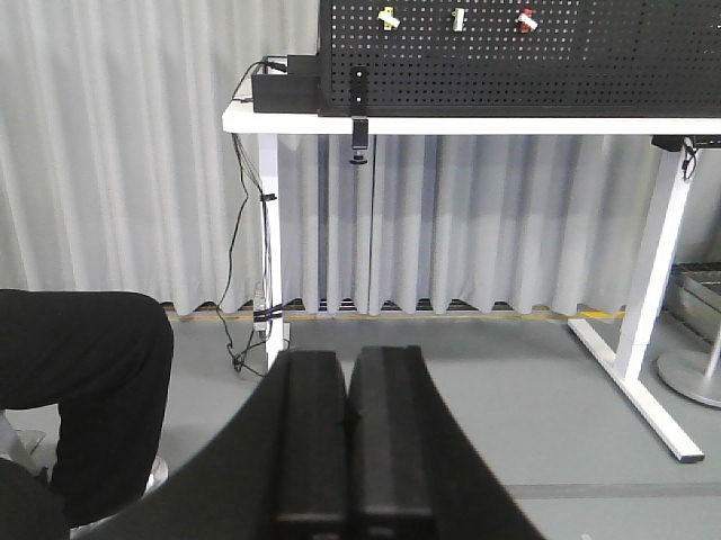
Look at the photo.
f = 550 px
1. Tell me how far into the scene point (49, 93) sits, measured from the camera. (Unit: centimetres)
165.3
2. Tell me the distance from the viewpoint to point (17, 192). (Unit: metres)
1.759
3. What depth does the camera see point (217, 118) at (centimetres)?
173.0
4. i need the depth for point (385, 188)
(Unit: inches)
71.9
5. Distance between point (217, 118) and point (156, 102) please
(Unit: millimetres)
186
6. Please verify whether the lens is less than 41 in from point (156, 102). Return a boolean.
False
